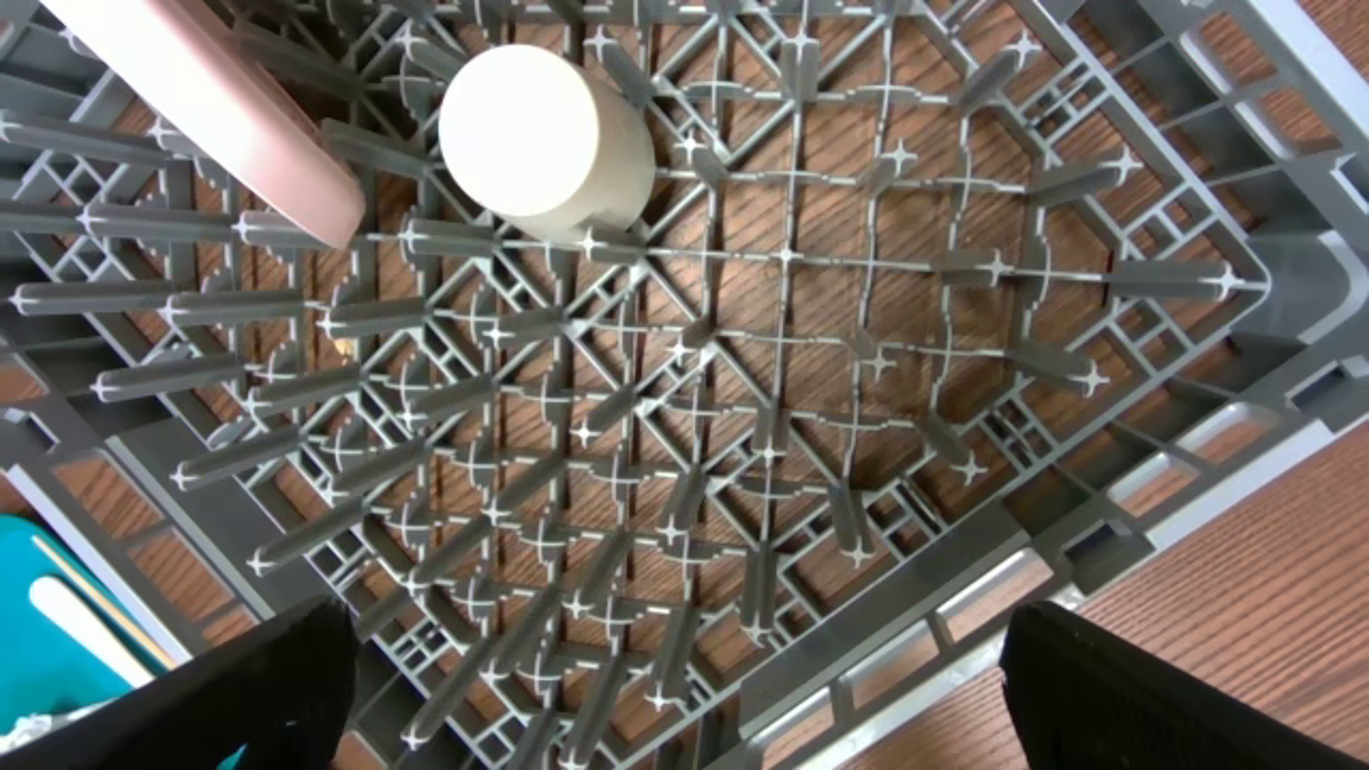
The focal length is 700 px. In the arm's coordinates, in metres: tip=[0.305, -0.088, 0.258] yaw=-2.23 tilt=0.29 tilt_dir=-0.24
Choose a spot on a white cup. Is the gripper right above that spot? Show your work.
White cup: pixel (544, 137)
Going straight down, the gripper lands at: (744, 371)
Gap right in the picture ≈ -0.066 m
Gap up in the picture ≈ 0.094 m
Picture right, in the arm's axes = (cos(yaw), sin(yaw)) = (cos(-2.23), sin(-2.23)) = (-0.612, -0.790)
Picture up, in the arm's axes = (-sin(yaw), cos(yaw)) = (0.790, -0.612)
Move = gap right × picture right + gap up × picture up = -0.066 × (-0.612, -0.790) + 0.094 × (0.790, -0.612) = (0.115, -0.005) m
New position = tip + move = (0.305, -0.088) + (0.115, -0.005) = (0.420, -0.093) m
Distance to move = √(0.115² + (-0.005)²) = 0.115 m
Lined up (within 0.02 m)? 0.115 ≥ 0.02, so no
